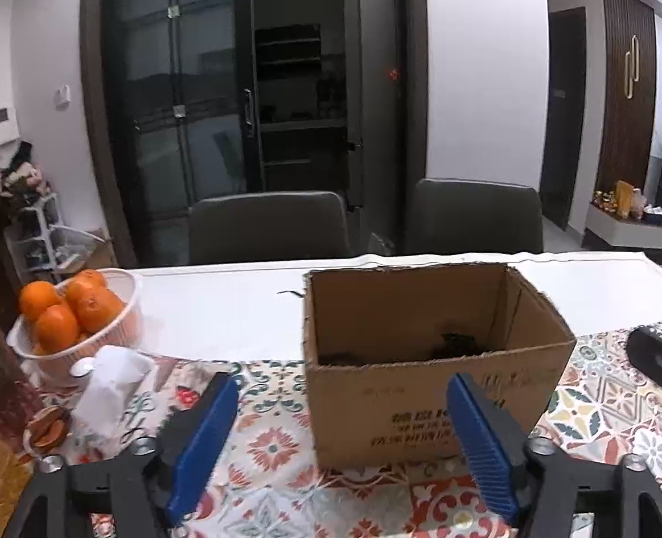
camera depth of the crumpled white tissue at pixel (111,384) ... 28.3 centimetres.
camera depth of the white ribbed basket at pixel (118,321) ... 43.1 centimetres.
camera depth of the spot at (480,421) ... 8.7 centimetres.
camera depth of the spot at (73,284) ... 43.7 centimetres.
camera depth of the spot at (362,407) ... 25.8 centimetres.
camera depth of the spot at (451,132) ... 135.8 centimetres.
